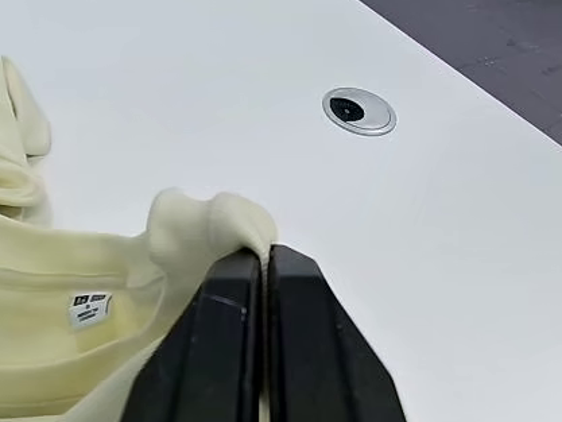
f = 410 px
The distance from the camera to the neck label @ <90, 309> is 0.17 m.
